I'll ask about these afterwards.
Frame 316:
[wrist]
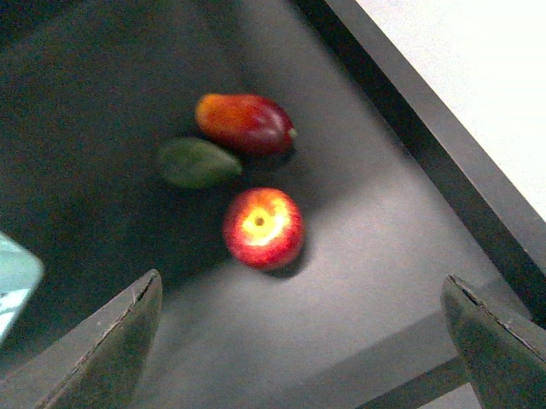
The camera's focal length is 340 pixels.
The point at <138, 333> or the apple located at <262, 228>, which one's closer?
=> the point at <138, 333>
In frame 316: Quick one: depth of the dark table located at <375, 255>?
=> approx. 13.1 inches
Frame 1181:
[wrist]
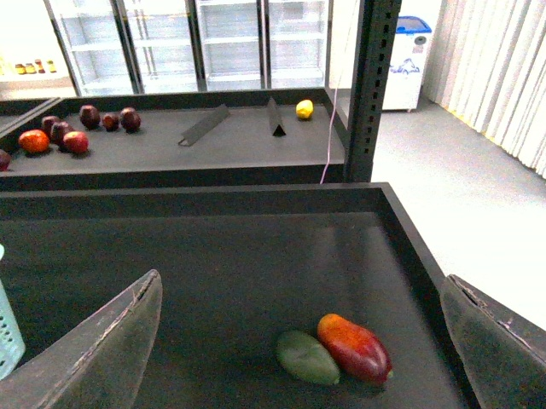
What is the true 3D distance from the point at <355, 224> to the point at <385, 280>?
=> approx. 7.1 inches
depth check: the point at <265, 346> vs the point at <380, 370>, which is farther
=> the point at <265, 346>
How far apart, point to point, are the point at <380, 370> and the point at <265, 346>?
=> approx. 6.8 inches
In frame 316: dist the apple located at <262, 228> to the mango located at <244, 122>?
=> approx. 4.6 inches
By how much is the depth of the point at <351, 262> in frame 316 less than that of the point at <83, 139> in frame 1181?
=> 32.4 inches
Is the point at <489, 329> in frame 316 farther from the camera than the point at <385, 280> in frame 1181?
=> no
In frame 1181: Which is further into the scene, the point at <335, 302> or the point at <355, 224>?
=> the point at <355, 224>
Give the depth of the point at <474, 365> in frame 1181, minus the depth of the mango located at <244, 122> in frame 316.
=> -10.4 inches
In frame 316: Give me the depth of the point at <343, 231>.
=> approx. 13.6 inches
